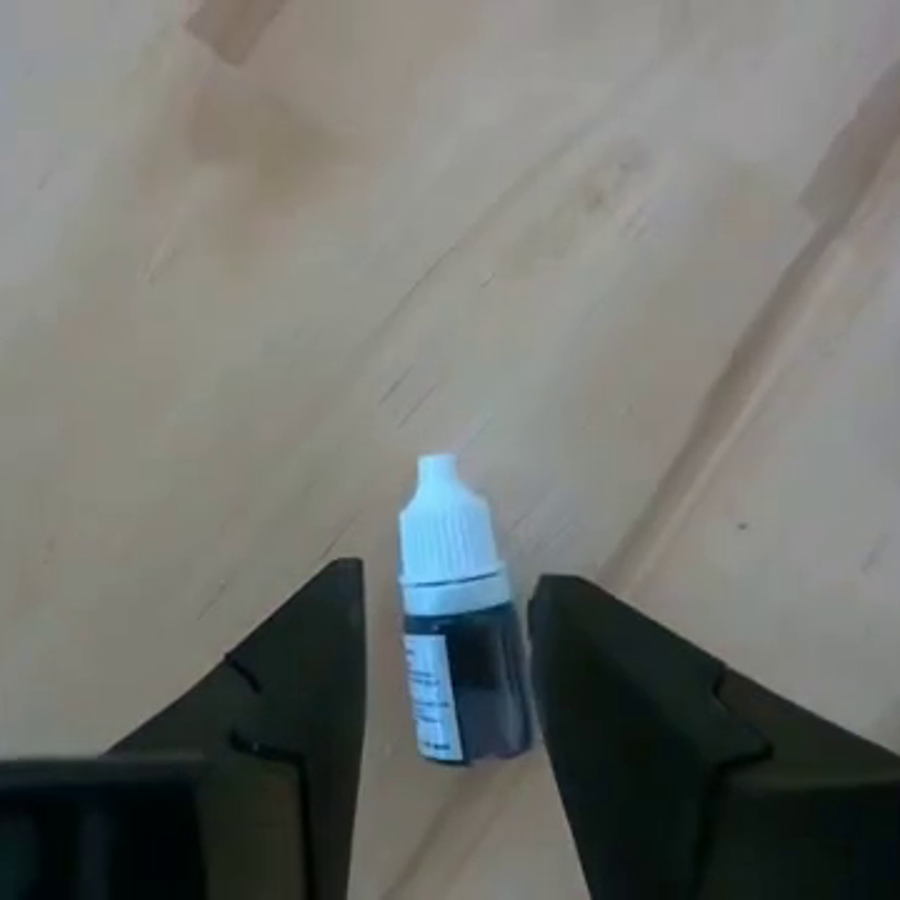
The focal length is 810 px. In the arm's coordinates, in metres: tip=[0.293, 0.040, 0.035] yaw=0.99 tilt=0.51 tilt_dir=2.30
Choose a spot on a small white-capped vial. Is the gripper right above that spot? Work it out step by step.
Small white-capped vial: pixel (458, 636)
Spot straight below the gripper: (433, 597)
Offset right in the picture ≈ 0.004 m
Offset up in the picture ≈ -0.007 m
Picture right, in the arm's axes = (cos(yaw), sin(yaw)) = (cos(0.99), sin(0.99)) = (0.549, 0.836)
Picture up, in the arm's axes = (-sin(yaw), cos(yaw)) = (-0.836, 0.549)
Move = offset right · picture right + offset up · picture up = 0.004 · (0.549, 0.836) + (-0.007) · (-0.836, 0.549) = (0.008, 0.000) m
Target = tip + move = (0.293, 0.040) + (0.008, 0.000) = (0.301, 0.040) m
Distance to move = √(0.008² + 0.000²) = 0.008 m
Lined up (within 0.02 m)? 0.008 < 0.02, so yes
